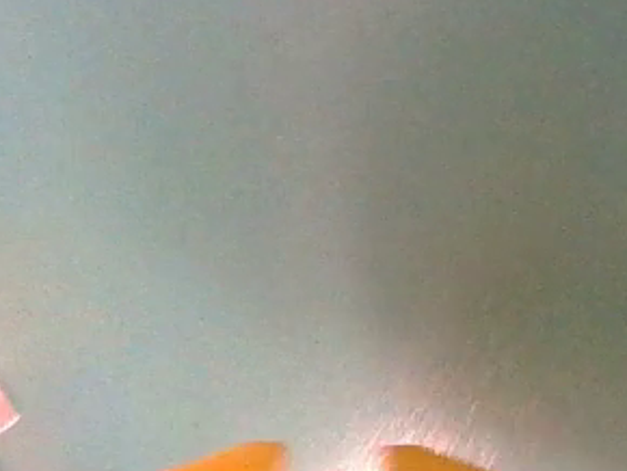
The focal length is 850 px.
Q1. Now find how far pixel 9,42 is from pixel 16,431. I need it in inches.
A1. I get 4.6 inches.

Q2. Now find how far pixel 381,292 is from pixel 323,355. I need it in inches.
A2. I get 0.7 inches.

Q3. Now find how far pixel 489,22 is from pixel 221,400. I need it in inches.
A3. I get 3.4 inches.

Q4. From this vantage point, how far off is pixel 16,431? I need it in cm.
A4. It's roughly 19.9 centimeters from the lens.

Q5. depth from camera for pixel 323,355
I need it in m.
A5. I'd say 0.117 meters.

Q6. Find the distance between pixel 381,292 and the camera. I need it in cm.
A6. Maybe 10.3 centimeters.

